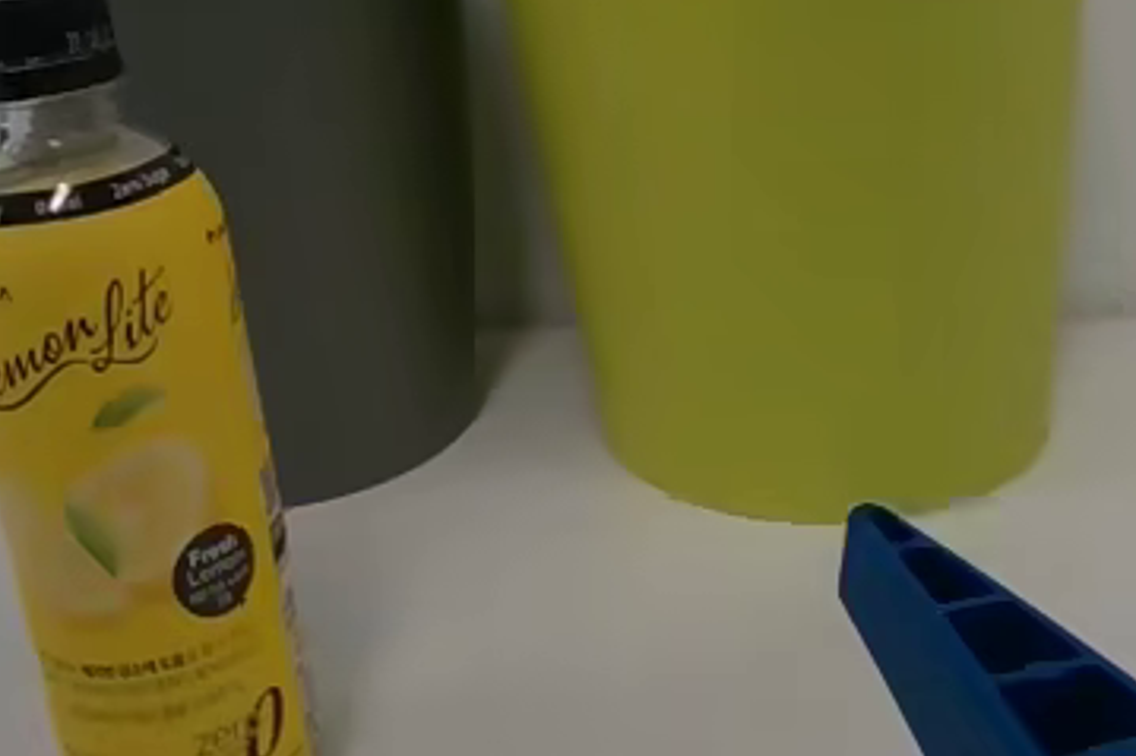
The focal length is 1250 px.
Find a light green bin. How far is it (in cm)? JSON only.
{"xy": [805, 134], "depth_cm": 35.5}
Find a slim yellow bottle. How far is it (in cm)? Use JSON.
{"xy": [93, 308], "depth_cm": 25.0}
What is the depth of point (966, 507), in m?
0.39
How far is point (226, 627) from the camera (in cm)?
27.4
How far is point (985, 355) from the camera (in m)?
0.38
